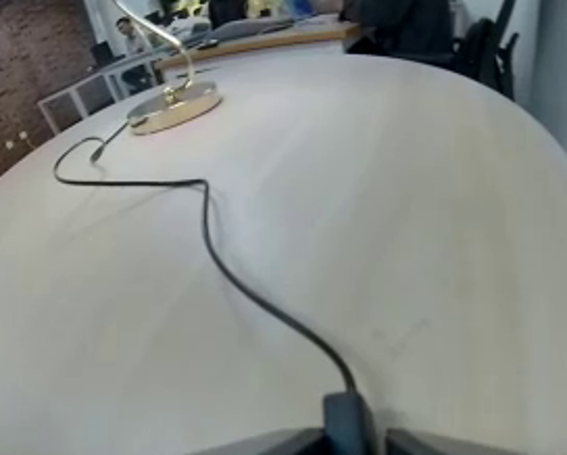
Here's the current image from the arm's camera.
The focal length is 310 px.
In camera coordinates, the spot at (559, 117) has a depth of 77.4 centimetres.
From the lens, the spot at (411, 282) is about 14.4 centimetres away.
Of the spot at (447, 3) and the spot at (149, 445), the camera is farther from the spot at (447, 3).
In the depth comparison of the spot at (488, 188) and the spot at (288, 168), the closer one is the spot at (488, 188).
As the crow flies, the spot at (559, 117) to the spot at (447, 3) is 61.0 centimetres.
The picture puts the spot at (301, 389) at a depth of 11.7 centimetres.
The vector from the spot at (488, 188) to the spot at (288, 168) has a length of 15.7 centimetres.
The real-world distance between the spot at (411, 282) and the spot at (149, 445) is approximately 14.2 centimetres.
